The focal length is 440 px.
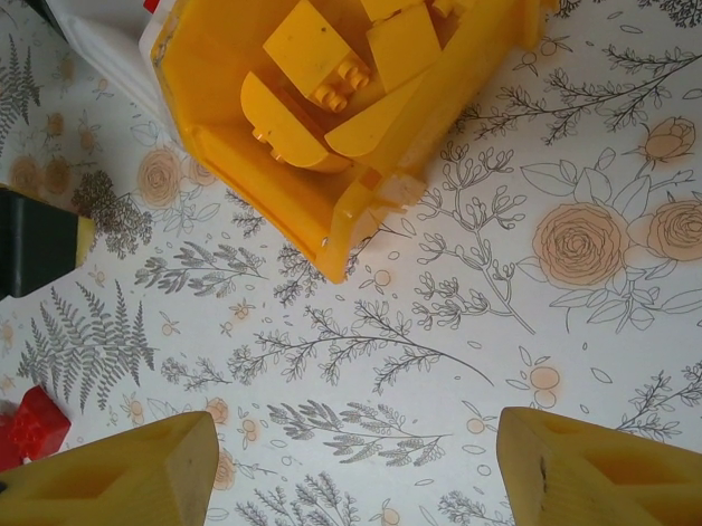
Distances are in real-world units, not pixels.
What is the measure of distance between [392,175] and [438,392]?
12.5 centimetres

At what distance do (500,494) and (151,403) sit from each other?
0.771 ft

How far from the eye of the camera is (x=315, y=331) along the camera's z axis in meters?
0.255

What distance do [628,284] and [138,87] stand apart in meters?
0.275

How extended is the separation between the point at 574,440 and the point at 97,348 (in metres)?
0.343

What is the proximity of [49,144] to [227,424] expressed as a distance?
260mm

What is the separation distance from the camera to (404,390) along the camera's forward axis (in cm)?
23.5

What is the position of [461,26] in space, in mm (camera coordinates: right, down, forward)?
(36, -78, 142)

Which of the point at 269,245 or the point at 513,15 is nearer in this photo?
the point at 513,15

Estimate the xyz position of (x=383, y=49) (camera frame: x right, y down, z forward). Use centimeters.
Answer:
(1.6, -10.4, 21.2)

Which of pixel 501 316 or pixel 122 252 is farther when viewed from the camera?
pixel 122 252

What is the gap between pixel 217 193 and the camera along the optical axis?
0.279m

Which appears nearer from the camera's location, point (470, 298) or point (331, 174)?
point (470, 298)

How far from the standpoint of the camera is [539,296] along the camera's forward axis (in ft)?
0.681

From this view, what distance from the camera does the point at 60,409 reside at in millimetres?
346

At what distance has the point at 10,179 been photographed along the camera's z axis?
361mm

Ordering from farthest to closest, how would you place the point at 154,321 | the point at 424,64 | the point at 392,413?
the point at 154,321 → the point at 392,413 → the point at 424,64

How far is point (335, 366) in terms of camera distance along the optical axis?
25.1 centimetres

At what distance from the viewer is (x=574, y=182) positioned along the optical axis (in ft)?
0.657

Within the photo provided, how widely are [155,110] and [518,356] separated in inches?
9.35

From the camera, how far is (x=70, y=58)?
32.8 centimetres

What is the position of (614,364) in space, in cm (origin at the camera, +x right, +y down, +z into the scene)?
(12.0, 4.6, 19.6)

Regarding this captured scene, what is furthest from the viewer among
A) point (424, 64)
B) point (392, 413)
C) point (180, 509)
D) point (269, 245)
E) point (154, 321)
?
point (154, 321)
